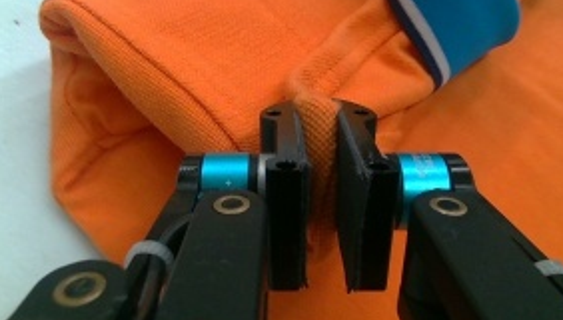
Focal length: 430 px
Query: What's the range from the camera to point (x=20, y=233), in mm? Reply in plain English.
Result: Judging by eye, point (x=20, y=233) is 119 mm from the camera.
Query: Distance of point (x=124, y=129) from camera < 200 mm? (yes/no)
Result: yes
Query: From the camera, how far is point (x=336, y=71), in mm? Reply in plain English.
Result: Point (x=336, y=71) has a depth from the camera of 142 mm.
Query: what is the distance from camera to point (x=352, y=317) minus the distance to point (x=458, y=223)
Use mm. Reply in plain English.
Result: Depth-wise, point (x=352, y=317) exceeds point (x=458, y=223) by 47 mm.
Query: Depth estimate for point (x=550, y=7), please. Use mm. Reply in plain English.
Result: The z-distance from the camera to point (x=550, y=7) is 257 mm.
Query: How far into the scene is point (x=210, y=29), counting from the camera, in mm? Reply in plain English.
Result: The camera depth at point (x=210, y=29) is 134 mm.
